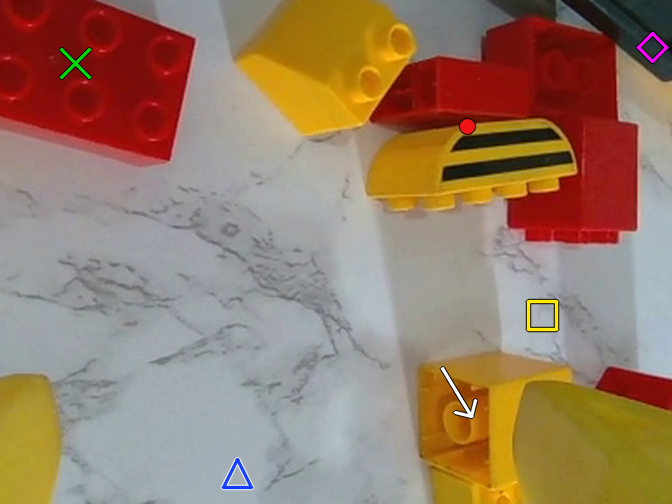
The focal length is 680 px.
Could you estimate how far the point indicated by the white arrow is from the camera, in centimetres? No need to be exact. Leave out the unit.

22

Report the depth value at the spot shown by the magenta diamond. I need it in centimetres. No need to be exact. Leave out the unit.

25

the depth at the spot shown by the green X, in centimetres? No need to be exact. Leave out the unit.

14

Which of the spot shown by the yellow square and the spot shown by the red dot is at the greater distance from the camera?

spot shown by the yellow square

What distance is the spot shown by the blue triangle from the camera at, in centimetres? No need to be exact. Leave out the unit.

19

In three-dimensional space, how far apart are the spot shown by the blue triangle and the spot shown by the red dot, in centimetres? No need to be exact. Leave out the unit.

12

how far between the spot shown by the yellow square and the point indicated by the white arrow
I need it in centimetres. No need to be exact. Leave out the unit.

7

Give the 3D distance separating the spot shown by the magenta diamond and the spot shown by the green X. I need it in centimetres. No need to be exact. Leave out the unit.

21

